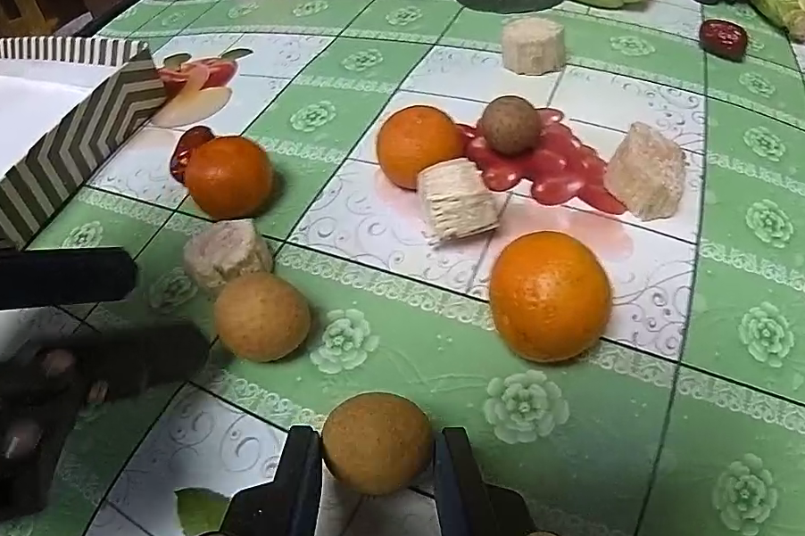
If the robot turned its wrist camera as little as possible so that the red date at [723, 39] just slipped out of view, would it turn right or left?
left
Suppose the orange at [549, 293] gets towed away from the red date. Which side of the orange at [549, 293] is at the front, left or right?
left
Someone faces the lens and wants the orange at [549, 293]. Starting from the small round tan-brown fruit at [376, 434], which way should they reach, their left or right?
left
Suppose the red date and the orange at [549, 293] were aligned directly in front of the lens, one behind the other. Which would be hidden, the red date or the orange at [549, 293]?
the red date
After applying np.flipud to the image, which would appear higher, the red date or the small round tan-brown fruit at [376, 434]?
the small round tan-brown fruit
